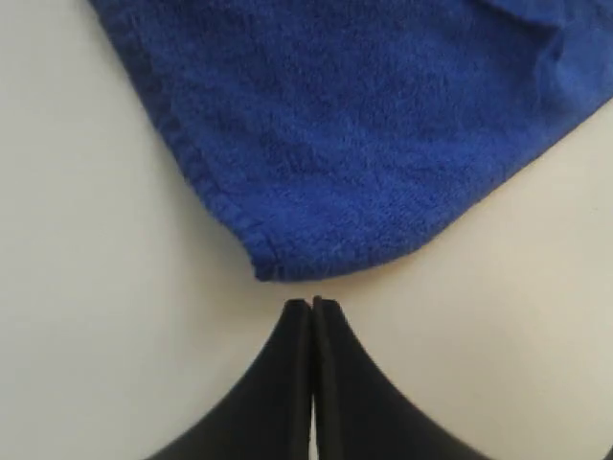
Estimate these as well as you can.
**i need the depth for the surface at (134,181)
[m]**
0.12 m, roughly.

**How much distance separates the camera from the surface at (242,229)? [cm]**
It's about 12 cm away.

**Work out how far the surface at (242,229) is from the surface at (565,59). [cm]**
approx 15 cm

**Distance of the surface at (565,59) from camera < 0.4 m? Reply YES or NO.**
YES.

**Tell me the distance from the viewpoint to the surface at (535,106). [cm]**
It's 18 cm away.

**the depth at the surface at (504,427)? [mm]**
It's 177 mm away.

